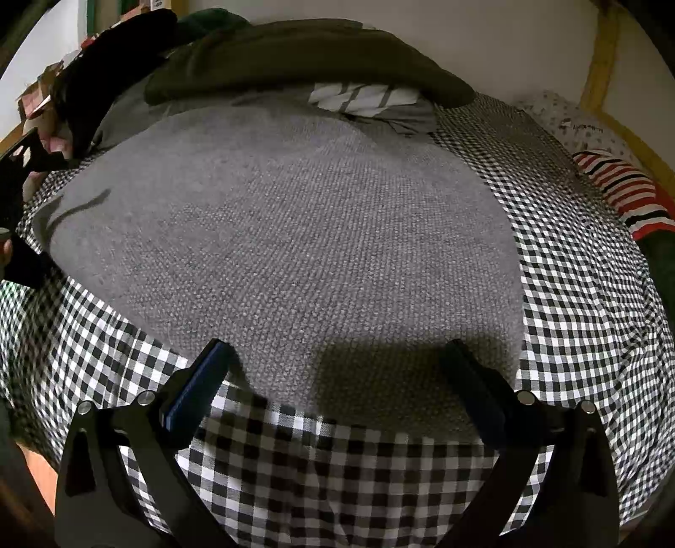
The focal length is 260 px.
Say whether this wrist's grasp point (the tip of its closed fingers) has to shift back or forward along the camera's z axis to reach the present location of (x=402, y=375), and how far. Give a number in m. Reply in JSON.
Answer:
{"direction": "back", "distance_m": 0.023}

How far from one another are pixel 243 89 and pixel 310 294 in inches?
14.33

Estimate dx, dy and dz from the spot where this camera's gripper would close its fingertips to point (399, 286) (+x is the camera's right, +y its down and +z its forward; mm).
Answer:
(32, -30, 3)

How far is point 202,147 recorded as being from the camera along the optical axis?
8.08 inches

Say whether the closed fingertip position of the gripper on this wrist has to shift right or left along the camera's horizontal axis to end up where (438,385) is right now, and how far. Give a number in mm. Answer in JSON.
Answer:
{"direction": "right", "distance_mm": 45}

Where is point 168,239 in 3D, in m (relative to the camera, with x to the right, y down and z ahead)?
(-0.107, -0.022, 0.140)

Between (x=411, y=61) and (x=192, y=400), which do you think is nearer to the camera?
(x=192, y=400)

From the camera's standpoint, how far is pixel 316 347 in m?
0.11

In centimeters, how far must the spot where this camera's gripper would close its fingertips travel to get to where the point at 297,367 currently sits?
2.9

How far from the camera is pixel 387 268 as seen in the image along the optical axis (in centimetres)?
13.8

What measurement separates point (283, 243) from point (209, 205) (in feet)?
0.22

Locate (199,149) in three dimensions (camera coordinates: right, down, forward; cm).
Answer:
(-13.1, -11.8, 20.3)

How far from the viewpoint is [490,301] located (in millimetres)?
128

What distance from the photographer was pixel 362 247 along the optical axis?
146mm

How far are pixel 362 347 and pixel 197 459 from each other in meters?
0.11

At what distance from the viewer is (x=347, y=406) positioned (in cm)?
10.0

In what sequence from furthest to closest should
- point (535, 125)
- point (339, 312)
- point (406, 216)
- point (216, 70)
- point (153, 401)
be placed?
point (535, 125)
point (216, 70)
point (406, 216)
point (339, 312)
point (153, 401)

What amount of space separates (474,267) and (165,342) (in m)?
0.18

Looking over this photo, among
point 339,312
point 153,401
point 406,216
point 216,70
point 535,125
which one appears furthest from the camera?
point 535,125

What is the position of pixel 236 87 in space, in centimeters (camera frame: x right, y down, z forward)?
(-15.0, -28.2, 29.7)

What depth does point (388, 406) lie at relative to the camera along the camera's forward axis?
0.10 metres

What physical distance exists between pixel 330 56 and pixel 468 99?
22.1 centimetres

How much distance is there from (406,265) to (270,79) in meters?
0.34

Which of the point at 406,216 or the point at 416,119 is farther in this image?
the point at 416,119

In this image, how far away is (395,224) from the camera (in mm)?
158

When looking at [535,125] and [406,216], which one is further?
[535,125]

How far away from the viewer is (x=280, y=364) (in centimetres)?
10.8
